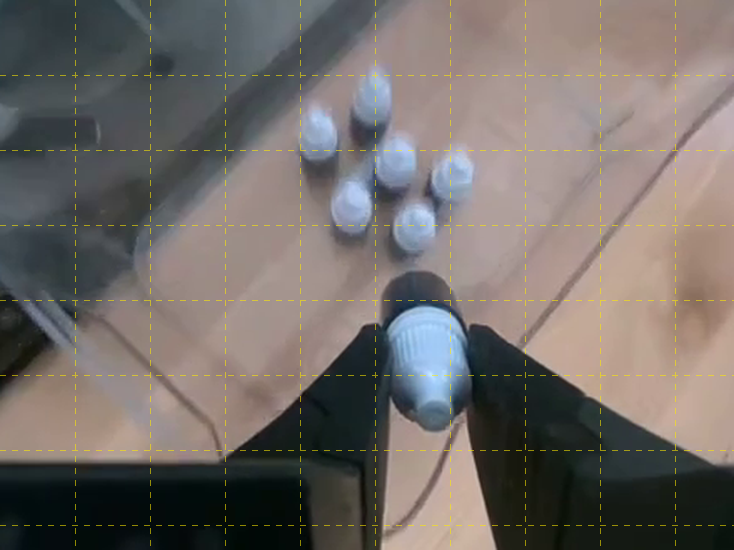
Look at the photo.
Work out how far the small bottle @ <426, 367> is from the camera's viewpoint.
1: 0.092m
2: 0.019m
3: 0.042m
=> 1
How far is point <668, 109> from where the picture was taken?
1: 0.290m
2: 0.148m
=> 1
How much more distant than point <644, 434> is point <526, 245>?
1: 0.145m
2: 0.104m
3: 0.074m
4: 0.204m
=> 4
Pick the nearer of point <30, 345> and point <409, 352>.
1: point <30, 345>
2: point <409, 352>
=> 2
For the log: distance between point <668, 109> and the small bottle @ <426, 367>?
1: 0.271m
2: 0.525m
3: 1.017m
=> 1
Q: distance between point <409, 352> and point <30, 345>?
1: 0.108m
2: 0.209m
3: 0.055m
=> 2
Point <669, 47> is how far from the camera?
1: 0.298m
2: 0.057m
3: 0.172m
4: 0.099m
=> 1
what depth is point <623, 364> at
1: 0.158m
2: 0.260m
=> 2
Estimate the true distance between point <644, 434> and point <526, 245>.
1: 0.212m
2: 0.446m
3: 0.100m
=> 1
